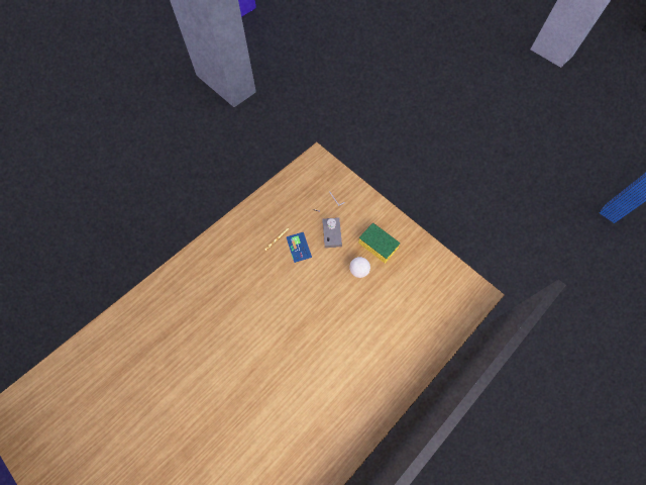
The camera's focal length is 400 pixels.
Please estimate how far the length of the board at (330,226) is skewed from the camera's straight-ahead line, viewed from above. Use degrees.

around 4 deg

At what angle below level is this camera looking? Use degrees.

around 65 deg

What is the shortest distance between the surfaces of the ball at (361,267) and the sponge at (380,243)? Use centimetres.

around 3.7 cm

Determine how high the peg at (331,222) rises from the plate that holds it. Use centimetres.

around 1.8 cm

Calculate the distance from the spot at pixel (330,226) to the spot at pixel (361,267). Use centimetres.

around 15.9 cm

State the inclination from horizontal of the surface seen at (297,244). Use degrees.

around 0 deg

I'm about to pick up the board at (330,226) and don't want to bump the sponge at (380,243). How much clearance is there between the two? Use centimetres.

around 4.9 cm

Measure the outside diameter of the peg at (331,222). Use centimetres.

around 2.5 cm

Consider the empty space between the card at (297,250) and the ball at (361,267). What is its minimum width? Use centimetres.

around 11.5 cm

